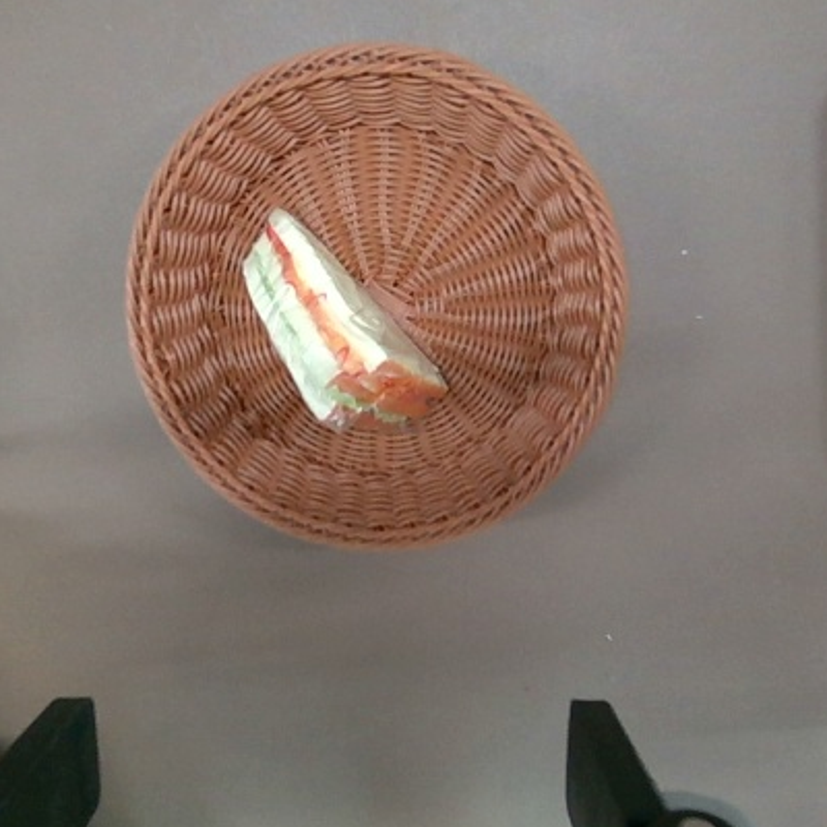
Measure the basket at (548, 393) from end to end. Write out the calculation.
True size ~ 28.9 cm
Endpoints: (377, 46), (377, 546)
Size in pixels = 546 - 46 = 500 px
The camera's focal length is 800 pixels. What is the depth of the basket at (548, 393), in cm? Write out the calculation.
Distance = focal length * true size / size in pixels = 800 * 28.9 / 500 = 46.2 cm
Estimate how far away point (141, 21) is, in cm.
47.7
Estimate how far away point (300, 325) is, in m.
0.434
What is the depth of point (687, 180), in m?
0.492
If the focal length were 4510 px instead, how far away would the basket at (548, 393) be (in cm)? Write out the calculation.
Distance = focal length * true size / size in pixels = 4510 * 28.9 / 500 = 260.7 cm
